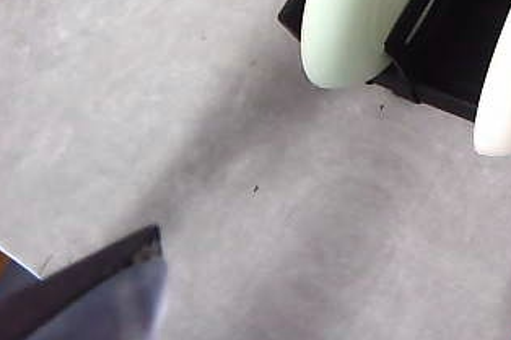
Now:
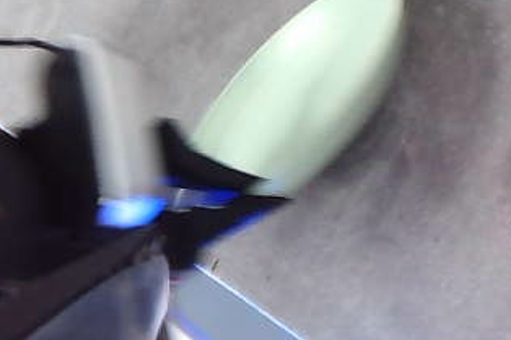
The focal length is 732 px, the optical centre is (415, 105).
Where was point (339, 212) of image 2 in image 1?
out of view
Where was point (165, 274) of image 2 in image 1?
on the gripper
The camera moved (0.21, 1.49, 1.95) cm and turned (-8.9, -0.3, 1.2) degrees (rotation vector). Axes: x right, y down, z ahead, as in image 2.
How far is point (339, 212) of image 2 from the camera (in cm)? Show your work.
Match in image 1: out of view, so can't triangulate
Depth by eye ≈ 50.2 cm
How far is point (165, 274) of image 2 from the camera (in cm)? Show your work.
Match in image 1: it moves with the camera, so can't triangulate
Depth by eye ≈ 12.9 cm
